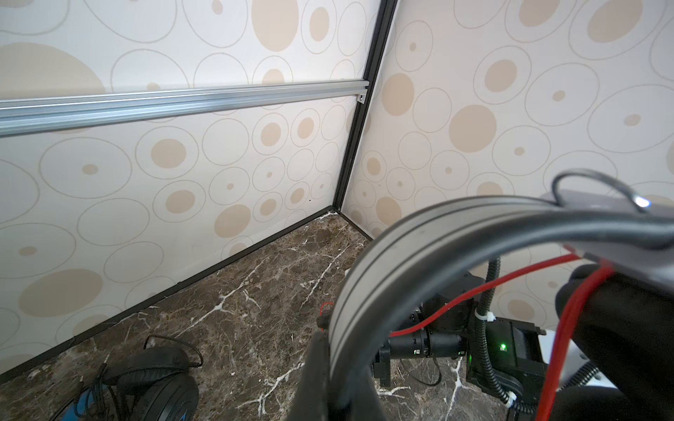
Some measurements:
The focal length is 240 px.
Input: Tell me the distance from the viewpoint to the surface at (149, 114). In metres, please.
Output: 0.363 meters
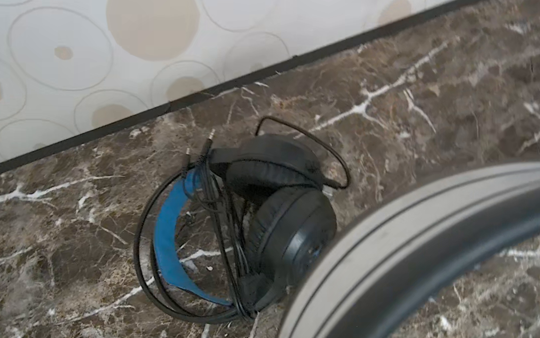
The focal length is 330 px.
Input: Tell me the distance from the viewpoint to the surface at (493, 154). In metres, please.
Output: 0.411 meters
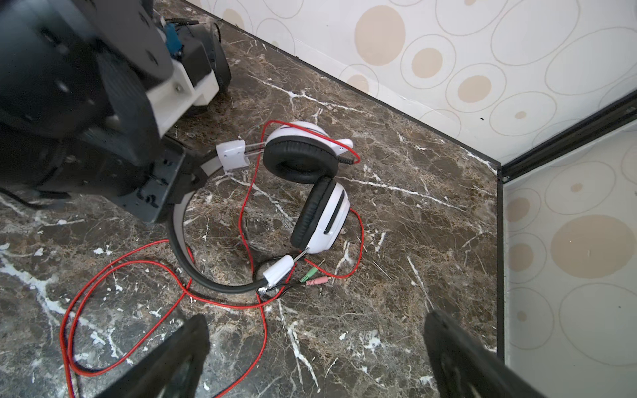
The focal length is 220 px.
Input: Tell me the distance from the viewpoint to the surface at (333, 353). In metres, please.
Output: 0.311 meters
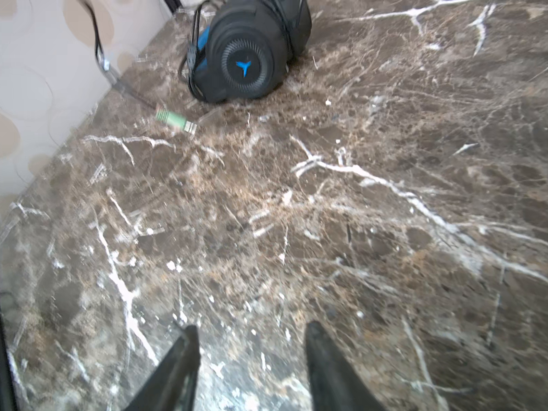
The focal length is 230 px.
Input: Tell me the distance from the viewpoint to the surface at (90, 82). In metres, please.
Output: 0.553 meters
